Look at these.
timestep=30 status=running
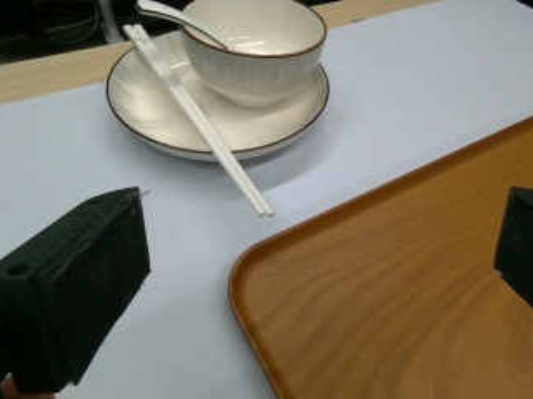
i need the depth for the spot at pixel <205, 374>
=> Its depth is about 7.5 inches.
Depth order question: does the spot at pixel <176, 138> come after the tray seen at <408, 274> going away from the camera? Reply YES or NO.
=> YES
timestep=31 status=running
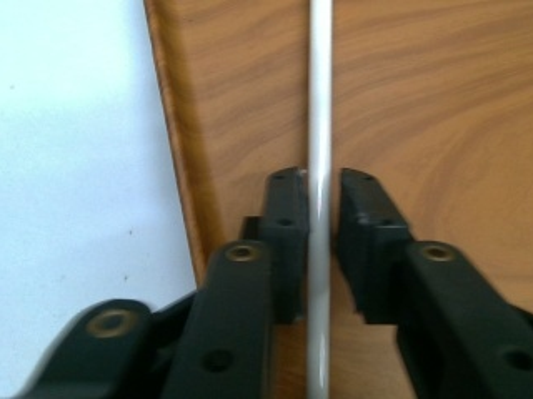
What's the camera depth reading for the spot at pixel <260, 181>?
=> I'd say 4.4 inches.
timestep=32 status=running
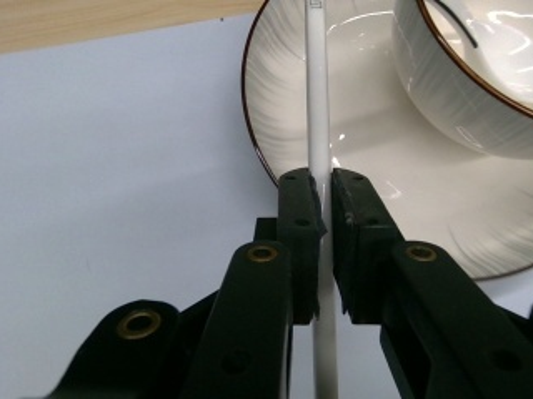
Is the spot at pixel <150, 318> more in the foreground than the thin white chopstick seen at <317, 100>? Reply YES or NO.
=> YES
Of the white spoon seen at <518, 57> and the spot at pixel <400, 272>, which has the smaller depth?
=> Pretty sure it's the spot at pixel <400, 272>.
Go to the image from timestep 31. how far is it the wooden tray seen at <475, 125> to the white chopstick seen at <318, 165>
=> Somewhere around 2.6 inches.
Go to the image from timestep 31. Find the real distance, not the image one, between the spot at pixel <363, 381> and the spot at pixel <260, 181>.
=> About 2.6 inches.
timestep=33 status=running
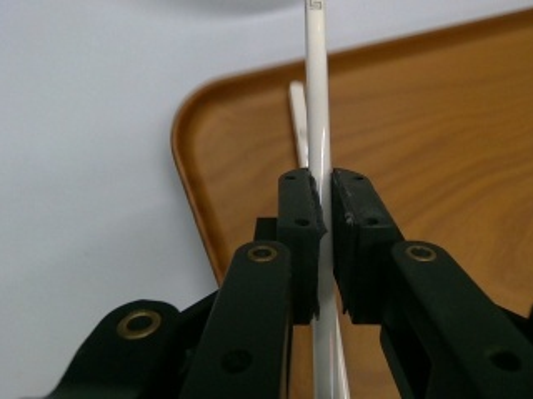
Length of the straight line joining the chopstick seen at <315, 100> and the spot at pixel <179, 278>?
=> Somewhere around 3.8 inches.
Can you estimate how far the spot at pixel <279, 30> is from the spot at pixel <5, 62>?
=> Just about 5.2 inches.
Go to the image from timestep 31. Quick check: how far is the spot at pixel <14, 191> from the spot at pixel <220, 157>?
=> Straight line: 2.4 inches.
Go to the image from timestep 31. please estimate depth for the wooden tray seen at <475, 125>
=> Its depth is about 4.8 inches.
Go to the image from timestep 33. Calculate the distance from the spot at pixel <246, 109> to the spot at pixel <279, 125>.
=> About 0.7 inches.
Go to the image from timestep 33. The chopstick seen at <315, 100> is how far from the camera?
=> Approximately 4.0 inches.
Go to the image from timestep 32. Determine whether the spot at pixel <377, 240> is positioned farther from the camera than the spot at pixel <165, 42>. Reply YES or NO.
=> NO
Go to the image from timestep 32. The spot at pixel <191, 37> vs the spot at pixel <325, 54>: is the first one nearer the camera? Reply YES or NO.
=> NO
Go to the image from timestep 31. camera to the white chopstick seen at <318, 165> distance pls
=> That's 3.9 inches.
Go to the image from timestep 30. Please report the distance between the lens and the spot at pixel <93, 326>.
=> The depth is 2.9 inches.
